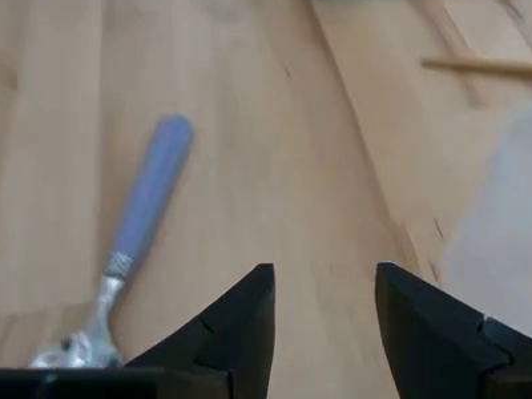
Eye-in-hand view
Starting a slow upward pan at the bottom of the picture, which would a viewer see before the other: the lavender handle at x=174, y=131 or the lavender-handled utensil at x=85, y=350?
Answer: the lavender-handled utensil
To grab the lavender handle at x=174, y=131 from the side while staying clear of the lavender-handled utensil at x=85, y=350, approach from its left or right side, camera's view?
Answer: right
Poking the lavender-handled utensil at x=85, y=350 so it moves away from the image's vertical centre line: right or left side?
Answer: right
